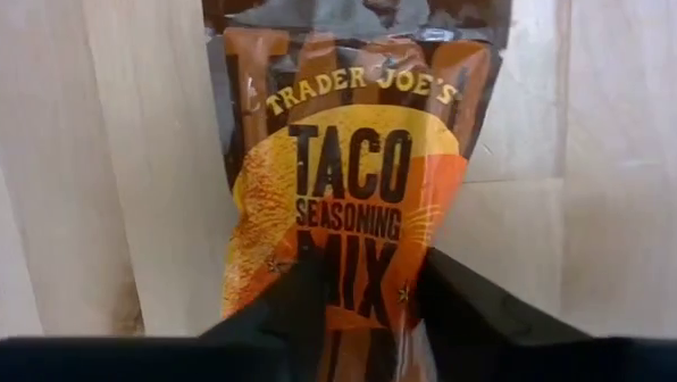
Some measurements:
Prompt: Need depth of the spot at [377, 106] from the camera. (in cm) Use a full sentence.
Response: Along the camera's viewing axis, the spot at [377, 106] is 8.5 centimeters out.

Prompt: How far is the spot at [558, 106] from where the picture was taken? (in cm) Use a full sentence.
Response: The camera is separated from the spot at [558, 106] by 9.5 centimeters.

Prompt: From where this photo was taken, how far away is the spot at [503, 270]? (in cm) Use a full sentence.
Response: Seen from the camera, the spot at [503, 270] lies at a depth of 10.6 centimeters.

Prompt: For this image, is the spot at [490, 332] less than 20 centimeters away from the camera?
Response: Yes

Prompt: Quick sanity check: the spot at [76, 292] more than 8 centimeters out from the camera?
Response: Yes

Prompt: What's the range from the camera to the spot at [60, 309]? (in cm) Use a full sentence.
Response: The depth of the spot at [60, 309] is 13.8 centimeters.

